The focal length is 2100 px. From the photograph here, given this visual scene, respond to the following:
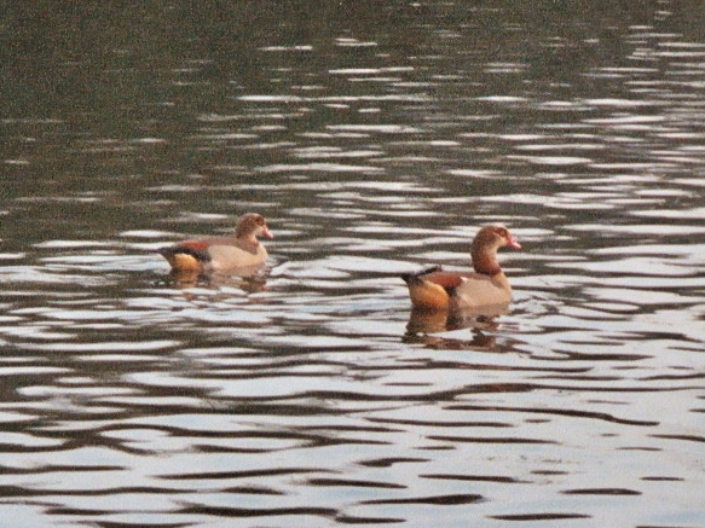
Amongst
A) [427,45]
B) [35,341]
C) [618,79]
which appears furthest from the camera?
[427,45]

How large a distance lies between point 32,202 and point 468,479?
574 inches

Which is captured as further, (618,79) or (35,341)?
(618,79)

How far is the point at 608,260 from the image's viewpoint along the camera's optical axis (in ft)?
77.8

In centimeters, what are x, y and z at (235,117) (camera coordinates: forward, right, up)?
(3828, -213, 266)

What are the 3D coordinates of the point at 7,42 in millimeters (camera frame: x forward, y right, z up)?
(52686, -8633, 5543)

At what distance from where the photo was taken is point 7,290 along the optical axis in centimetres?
2224

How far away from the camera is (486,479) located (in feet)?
50.0

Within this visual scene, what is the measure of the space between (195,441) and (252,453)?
1.93 feet

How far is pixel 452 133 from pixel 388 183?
19.4 ft

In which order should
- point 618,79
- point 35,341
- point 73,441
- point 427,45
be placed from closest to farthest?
point 73,441, point 35,341, point 618,79, point 427,45

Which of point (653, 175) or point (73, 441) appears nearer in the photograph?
point (73, 441)

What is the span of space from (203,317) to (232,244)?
7.21 feet

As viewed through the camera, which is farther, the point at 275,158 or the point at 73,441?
the point at 275,158

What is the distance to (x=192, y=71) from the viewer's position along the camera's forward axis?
45.9 meters

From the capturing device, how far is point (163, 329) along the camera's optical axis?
66.9 feet

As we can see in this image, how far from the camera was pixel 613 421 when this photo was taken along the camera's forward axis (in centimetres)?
1683

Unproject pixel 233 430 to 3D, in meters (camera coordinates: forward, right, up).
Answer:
(16.57, -0.93, -1.31)

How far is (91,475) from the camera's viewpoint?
15.4 metres

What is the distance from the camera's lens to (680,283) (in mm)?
22402

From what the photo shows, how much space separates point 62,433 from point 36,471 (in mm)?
1134

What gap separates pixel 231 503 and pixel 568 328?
6479 millimetres

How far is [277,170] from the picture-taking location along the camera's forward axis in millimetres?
31592
